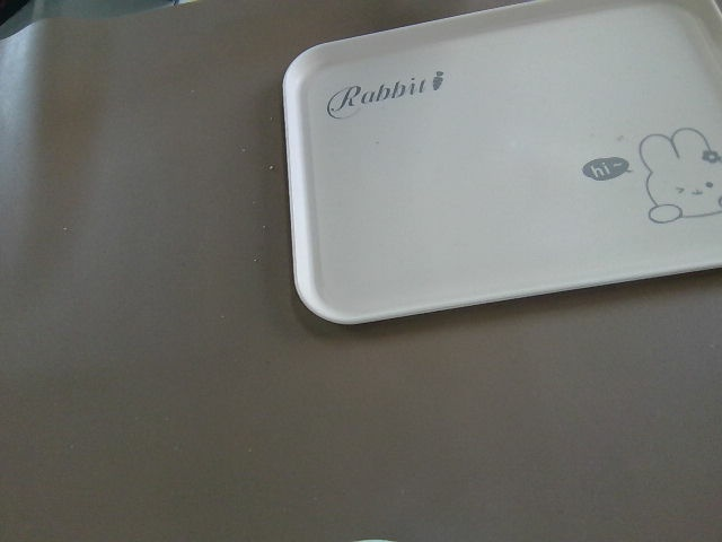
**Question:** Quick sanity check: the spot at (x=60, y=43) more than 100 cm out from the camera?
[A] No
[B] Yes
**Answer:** [A]

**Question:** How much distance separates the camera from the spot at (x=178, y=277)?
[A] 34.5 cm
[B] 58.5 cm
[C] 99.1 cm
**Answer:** [A]

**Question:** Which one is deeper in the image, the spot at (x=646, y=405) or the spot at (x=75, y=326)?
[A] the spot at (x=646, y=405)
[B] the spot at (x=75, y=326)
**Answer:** [B]

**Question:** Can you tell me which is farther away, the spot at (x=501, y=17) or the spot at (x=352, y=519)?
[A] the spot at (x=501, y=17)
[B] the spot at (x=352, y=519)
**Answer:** [A]

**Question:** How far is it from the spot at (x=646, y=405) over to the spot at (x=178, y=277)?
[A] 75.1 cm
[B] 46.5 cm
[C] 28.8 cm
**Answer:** [C]

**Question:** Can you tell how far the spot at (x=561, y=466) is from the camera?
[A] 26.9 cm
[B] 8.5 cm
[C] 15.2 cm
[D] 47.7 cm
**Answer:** [A]

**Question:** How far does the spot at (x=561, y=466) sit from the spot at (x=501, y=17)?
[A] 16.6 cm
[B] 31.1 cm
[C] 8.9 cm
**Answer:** [B]

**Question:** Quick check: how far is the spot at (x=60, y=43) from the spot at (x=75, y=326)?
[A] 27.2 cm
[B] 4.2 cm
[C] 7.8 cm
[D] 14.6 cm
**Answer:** [A]

